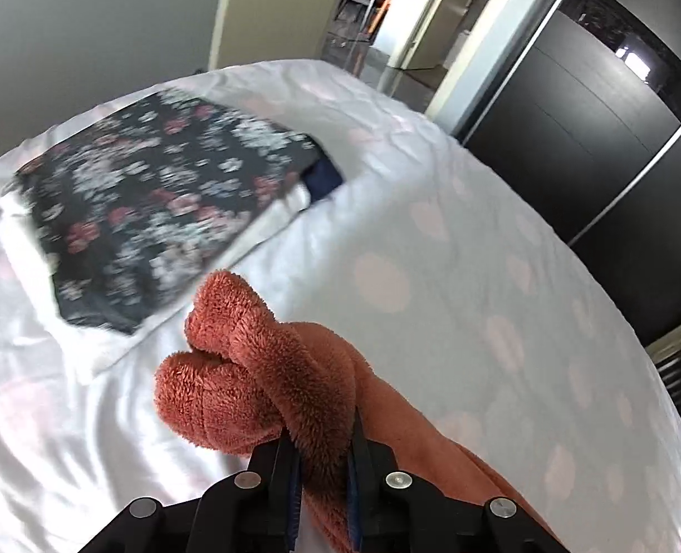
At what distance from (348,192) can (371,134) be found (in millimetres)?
249

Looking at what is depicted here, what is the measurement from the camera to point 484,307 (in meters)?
0.501

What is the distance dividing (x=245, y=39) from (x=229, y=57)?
0.105m

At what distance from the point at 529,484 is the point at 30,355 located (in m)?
0.636

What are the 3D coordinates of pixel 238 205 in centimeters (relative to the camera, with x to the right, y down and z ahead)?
(-11.0, -8.0, 36.0)

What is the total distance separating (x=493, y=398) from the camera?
410mm

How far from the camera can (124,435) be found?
25.2 centimetres

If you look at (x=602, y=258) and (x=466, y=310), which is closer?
(x=466, y=310)

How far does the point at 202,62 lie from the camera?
114.3 cm

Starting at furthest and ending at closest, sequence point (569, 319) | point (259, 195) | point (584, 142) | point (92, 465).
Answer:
point (584, 142)
point (569, 319)
point (259, 195)
point (92, 465)

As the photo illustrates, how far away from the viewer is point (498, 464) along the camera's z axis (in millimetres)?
356

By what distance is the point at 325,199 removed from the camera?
50.6cm

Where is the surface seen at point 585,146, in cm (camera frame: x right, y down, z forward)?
(113.3, -64.9, 121.6)

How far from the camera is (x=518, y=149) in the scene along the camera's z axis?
151.6 cm

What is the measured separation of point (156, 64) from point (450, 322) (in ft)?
4.408

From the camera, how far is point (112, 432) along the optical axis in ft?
0.816

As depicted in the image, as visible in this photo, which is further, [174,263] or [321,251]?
[321,251]

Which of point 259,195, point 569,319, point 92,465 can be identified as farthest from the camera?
point 569,319

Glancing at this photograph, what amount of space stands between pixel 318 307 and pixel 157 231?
0.199m

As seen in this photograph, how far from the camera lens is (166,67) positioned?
40.94 inches

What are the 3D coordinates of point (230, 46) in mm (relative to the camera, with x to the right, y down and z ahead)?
(-434, -992, 1161)

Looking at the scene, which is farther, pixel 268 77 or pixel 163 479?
pixel 268 77

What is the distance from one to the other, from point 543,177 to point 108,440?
6.092ft
